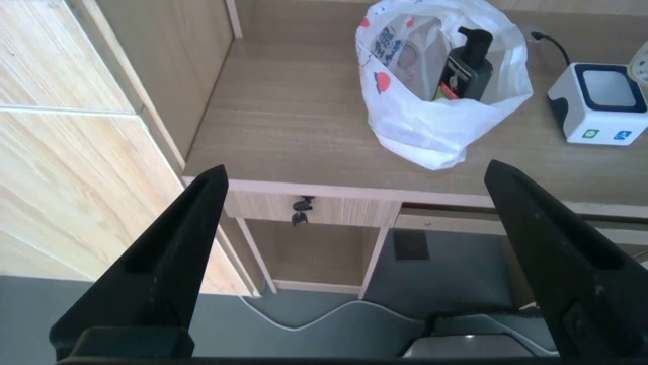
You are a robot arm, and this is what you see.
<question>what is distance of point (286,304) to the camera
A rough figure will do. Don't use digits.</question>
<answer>one thousand sixty millimetres</answer>
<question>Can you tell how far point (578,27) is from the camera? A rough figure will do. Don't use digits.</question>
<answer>six hundred seventy-four millimetres</answer>
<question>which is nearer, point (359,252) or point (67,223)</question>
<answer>point (67,223)</answer>
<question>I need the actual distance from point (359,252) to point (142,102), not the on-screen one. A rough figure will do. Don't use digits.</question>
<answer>seven hundred eighty-six millimetres</answer>
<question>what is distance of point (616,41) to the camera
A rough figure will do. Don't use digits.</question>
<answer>six hundred fifty-two millimetres</answer>
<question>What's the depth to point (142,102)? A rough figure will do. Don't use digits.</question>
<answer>three hundred seventy-five millimetres</answer>
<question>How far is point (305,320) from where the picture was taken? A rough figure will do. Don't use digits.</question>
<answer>one thousand thirty-three millimetres</answer>
